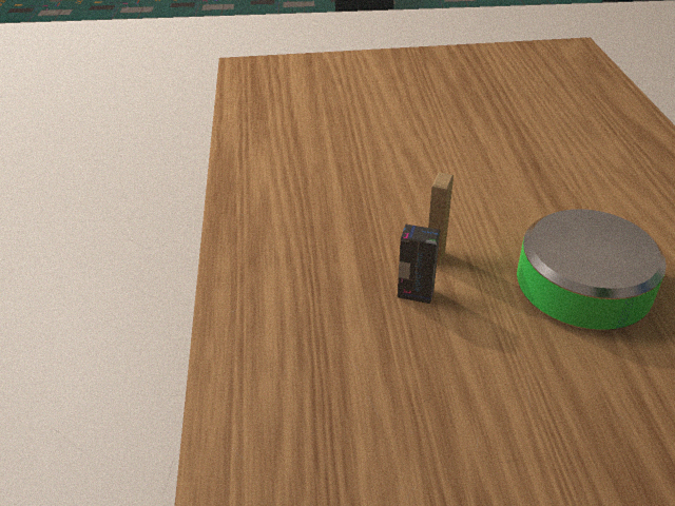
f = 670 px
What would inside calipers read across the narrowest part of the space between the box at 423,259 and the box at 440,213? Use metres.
approx. 0.024 m
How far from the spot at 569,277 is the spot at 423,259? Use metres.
approx. 0.085 m
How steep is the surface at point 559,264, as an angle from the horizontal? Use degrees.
approx. 0°
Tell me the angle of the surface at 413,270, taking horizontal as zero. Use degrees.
approx. 90°
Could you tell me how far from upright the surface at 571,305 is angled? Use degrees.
approx. 0°
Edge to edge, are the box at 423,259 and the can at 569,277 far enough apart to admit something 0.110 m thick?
no
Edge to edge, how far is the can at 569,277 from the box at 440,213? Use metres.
approx. 0.050 m
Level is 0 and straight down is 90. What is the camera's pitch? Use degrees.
approx. 40°
